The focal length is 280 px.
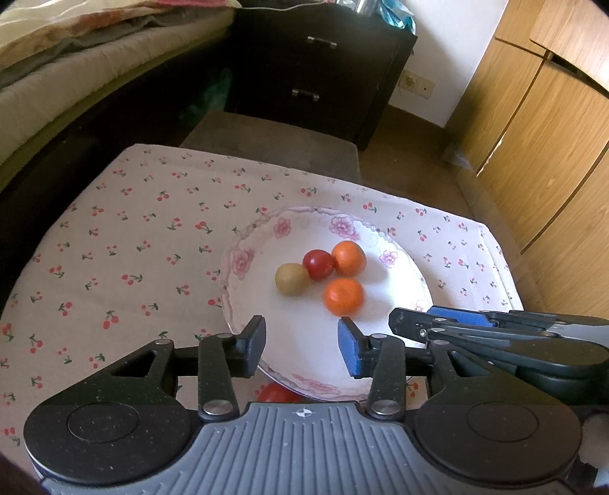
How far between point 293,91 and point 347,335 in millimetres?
928

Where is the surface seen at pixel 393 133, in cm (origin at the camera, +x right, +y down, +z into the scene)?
(43.2, -59.3, 122.9)

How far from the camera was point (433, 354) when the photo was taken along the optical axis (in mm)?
86

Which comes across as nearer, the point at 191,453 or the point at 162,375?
the point at 191,453

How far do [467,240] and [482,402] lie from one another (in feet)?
1.241

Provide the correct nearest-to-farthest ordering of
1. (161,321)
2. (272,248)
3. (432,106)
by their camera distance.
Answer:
(161,321), (272,248), (432,106)

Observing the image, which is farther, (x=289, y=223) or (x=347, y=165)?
(x=347, y=165)

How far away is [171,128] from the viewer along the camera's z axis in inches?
20.99

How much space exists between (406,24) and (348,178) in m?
0.727

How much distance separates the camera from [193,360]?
0.091 m

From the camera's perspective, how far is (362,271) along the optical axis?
10.09 inches

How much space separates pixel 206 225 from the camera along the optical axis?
0.275 meters

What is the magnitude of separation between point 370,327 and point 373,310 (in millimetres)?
18

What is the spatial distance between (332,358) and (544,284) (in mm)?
755

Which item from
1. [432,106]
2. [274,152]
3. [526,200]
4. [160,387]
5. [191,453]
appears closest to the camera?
[191,453]

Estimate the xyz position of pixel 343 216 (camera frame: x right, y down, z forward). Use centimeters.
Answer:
(4.1, -4.2, 28.6)

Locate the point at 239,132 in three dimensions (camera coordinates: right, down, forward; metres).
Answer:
(-0.104, -0.200, 0.418)

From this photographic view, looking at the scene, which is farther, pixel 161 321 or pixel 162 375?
pixel 161 321

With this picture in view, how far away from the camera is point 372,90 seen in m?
0.815

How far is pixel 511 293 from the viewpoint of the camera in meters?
0.327

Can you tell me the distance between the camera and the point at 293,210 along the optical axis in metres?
0.270

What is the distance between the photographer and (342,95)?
842 mm

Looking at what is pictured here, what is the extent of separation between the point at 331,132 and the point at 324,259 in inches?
33.17
